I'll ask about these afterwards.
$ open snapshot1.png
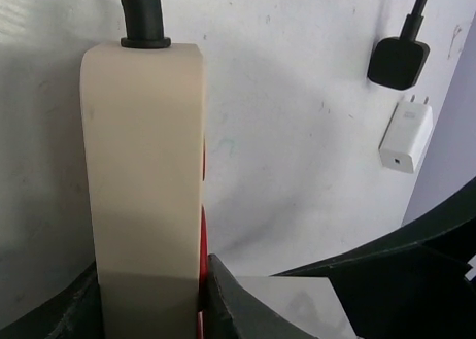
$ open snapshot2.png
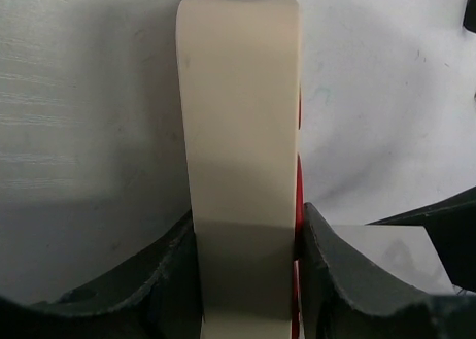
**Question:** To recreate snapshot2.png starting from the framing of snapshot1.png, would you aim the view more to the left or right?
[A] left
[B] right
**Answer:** A

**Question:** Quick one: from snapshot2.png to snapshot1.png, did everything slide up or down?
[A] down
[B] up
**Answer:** A

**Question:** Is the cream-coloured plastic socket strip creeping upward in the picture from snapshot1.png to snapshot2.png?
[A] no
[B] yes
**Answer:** B

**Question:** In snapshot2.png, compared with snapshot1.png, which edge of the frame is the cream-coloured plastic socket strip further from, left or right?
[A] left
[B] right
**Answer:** A

